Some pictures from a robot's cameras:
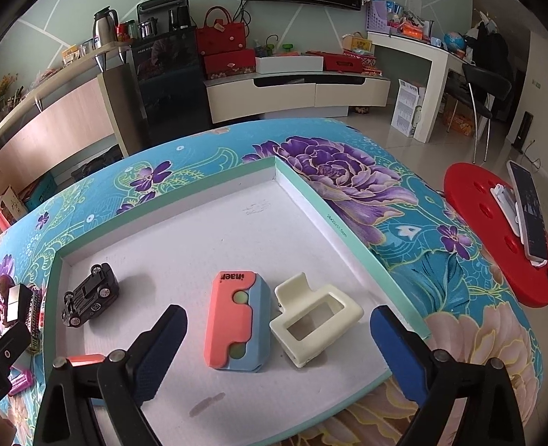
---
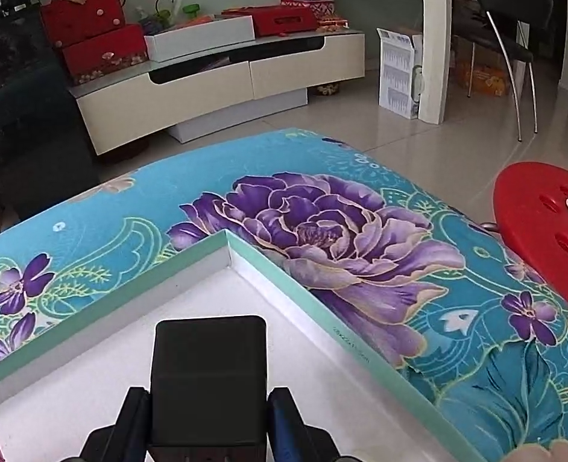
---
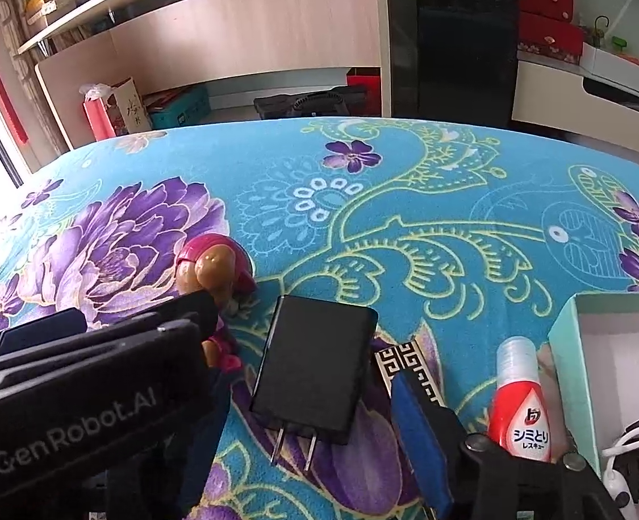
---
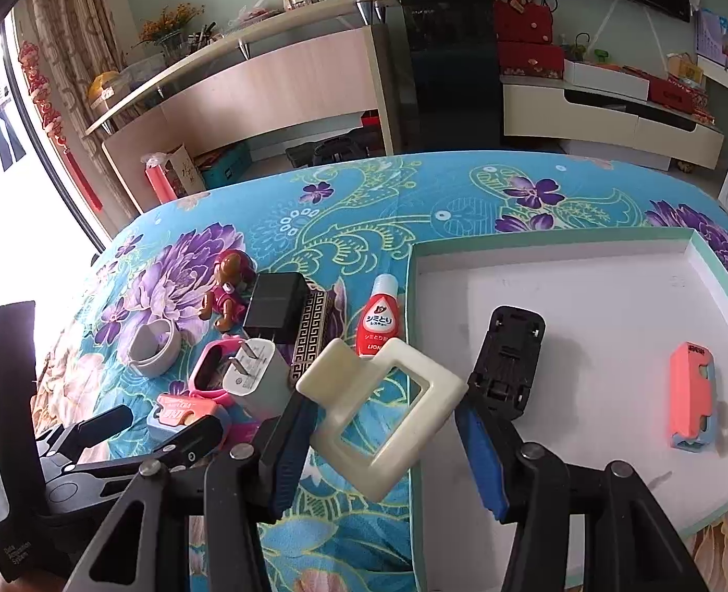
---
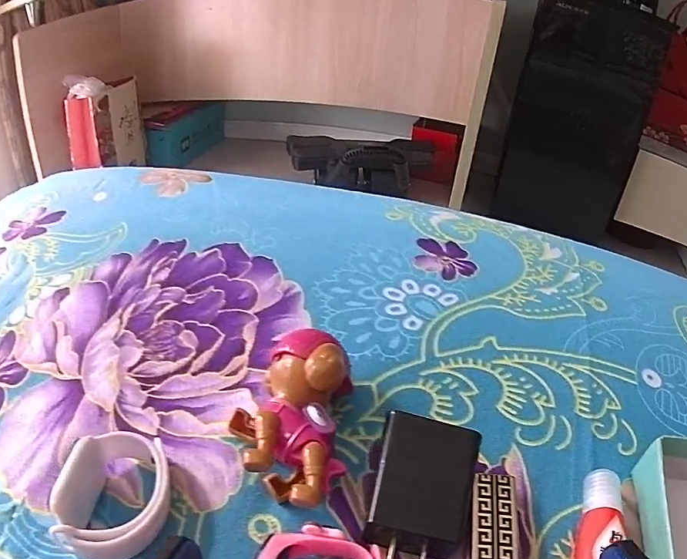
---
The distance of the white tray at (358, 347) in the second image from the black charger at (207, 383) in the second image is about 0.095 m.
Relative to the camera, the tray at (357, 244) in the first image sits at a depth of 0.167 m.
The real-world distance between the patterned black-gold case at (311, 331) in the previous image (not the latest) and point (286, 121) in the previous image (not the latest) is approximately 1.446 m.
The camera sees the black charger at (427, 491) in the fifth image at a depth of 0.164 m.
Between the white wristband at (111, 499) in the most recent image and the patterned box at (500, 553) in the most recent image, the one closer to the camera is the patterned box.
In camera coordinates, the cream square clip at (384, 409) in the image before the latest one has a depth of 0.189 m.
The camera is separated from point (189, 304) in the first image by 0.166 m.
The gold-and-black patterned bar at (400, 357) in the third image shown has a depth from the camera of 0.135 m.
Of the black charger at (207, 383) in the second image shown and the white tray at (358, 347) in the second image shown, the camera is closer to the black charger.
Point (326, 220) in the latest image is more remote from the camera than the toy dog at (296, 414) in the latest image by 0.168 m.
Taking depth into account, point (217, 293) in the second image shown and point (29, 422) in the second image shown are 0.150 m apart.
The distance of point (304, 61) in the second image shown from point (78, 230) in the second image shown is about 1.427 m.
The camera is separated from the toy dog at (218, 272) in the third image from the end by 0.148 m.
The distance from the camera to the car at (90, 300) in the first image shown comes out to 0.141 m.
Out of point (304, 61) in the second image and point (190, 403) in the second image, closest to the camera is point (190, 403) in the second image.
